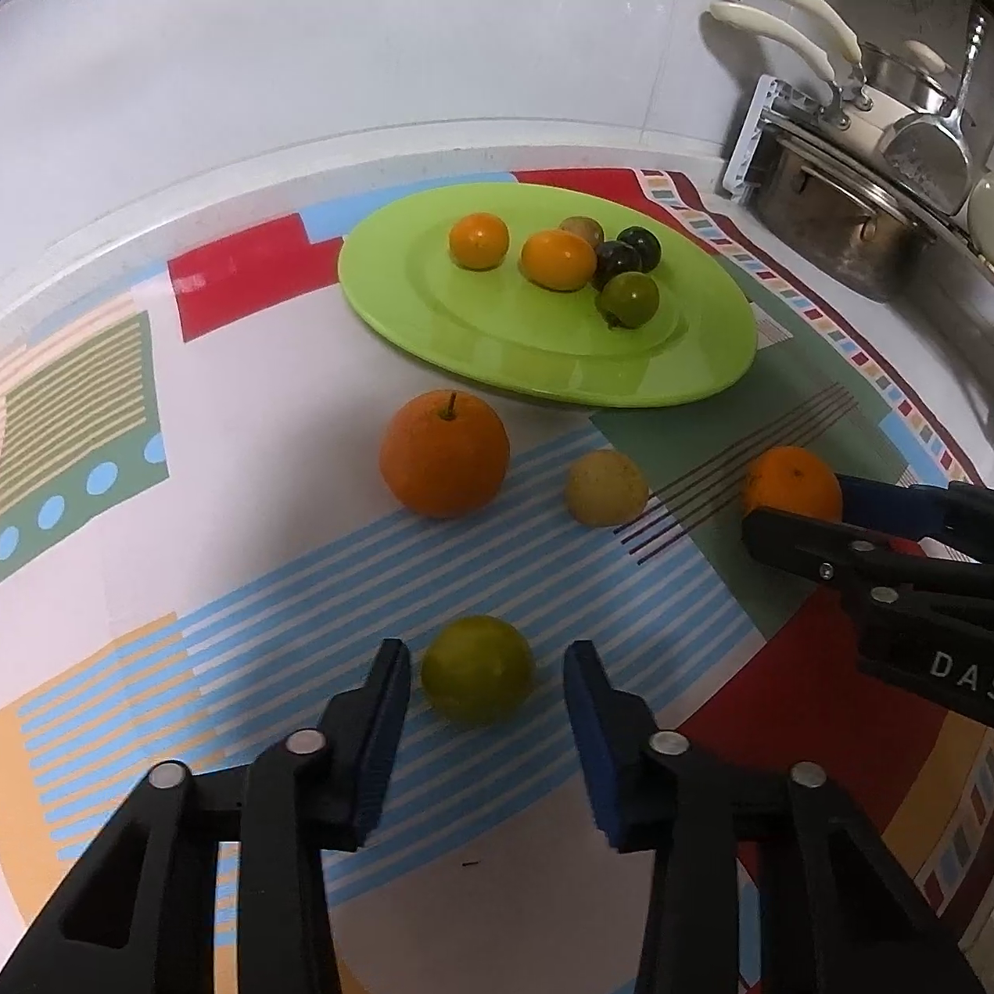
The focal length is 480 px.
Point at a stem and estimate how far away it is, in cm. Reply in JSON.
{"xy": [449, 410], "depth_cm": 13.3}
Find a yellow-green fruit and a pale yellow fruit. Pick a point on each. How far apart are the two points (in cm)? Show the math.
Yellow-green fruit: at (477, 679), depth: about 11.1 cm
Pale yellow fruit: at (606, 487), depth: about 14.4 cm
Offset in the image plane: about 6.2 cm
Depth offset = 14.4 - 11.1 = 3.3 cm
Distance = sqrt(offset in the image plane^2 + depth offset^2) = sqrt(6.2^2 + 3.3^2) = 7.0 cm
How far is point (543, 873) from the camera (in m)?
0.105
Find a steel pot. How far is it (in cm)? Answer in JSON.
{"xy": [829, 220], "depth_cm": 28.6}
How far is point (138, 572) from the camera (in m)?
0.135
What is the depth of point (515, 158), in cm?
27.5
